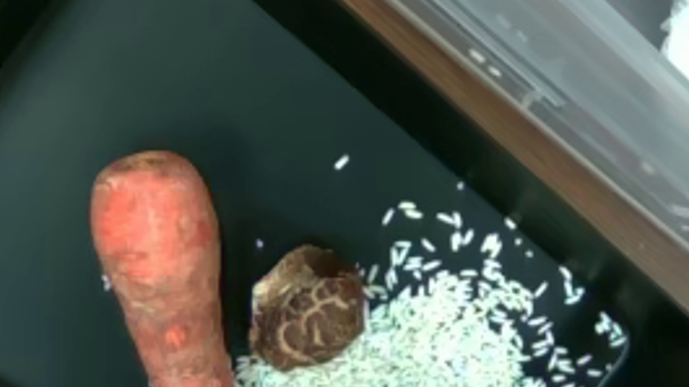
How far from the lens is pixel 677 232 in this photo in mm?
330

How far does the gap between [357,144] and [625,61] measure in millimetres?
110

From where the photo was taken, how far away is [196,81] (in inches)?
10.65

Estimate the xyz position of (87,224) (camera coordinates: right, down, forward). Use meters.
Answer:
(-0.084, 0.010, 0.270)

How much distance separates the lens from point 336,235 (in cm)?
29.2

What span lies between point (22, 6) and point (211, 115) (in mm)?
66

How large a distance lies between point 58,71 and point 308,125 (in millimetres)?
81

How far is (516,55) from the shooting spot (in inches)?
11.34

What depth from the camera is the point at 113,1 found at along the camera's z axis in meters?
0.26

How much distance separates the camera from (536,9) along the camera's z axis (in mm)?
210

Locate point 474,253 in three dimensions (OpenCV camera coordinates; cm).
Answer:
(4.6, 2.2, 30.8)

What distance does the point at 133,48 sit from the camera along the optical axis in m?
0.26

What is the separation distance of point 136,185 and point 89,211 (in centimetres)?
4.2

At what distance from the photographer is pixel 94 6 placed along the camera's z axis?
0.846ft

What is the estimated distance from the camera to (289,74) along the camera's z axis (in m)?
0.28

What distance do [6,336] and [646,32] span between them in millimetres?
240

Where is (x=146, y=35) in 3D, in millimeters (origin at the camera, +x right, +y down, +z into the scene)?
(-62, -49, 264)

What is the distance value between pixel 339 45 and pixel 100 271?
4.22 inches
